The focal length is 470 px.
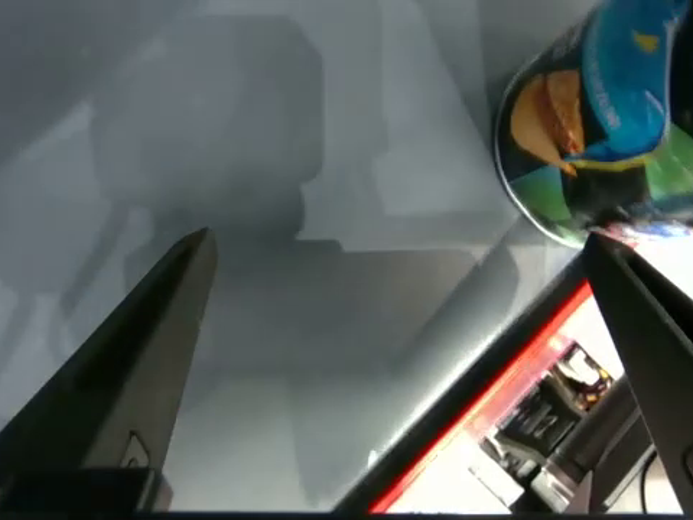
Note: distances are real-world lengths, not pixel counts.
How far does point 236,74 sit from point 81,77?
0.045 m

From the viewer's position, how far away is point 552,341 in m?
0.149

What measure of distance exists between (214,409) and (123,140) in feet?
0.274

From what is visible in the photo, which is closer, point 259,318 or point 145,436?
point 145,436

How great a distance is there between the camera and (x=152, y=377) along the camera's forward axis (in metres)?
0.088

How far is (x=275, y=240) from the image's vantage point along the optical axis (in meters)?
0.143

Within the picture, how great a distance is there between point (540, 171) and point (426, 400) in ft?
0.244

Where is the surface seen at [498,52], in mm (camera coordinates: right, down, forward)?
(48, -66, 148)

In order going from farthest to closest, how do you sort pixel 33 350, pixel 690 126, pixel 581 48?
pixel 33 350, pixel 581 48, pixel 690 126

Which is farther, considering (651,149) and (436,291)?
(436,291)

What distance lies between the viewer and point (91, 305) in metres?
0.139

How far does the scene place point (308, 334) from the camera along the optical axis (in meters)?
0.141

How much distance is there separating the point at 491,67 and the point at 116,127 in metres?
0.116

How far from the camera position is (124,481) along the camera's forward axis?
0.063 meters

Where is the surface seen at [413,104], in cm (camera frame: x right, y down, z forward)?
(2.1, -4.8, 14.6)

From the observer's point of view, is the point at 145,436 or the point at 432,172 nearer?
the point at 145,436

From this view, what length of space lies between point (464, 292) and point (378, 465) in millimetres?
58

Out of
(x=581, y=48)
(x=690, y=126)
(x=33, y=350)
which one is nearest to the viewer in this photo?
(x=690, y=126)

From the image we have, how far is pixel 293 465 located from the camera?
0.457 ft

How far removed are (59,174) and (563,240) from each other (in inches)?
5.99

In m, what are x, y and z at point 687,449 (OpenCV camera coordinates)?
(0.062, 0.035, 0.082)

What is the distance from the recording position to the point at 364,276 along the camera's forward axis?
5.63 inches

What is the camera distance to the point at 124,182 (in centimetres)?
14.1
